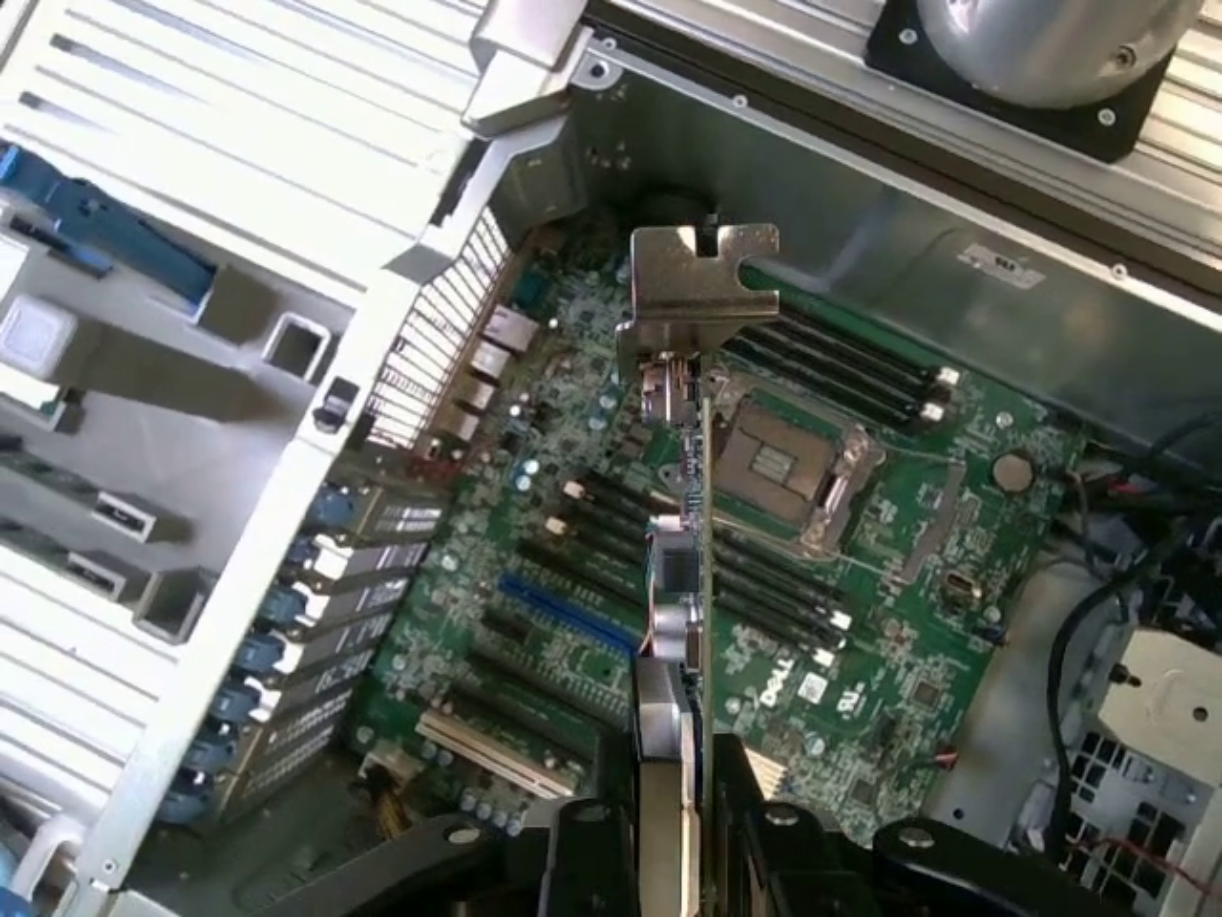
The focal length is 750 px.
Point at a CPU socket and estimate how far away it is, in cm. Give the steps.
Pixel: (799, 476)
Edges: (728, 432), (852, 496)
Size in the image = sqrt((852 - 728)^2 + (496 - 432)^2) = 140 px
Real size: about 7.1 cm
Depth = focal length * real size / size in the image = 750 * 7.1 / 140 = 38.0 cm
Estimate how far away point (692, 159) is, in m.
0.316
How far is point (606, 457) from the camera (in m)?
0.397
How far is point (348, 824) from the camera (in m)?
0.342
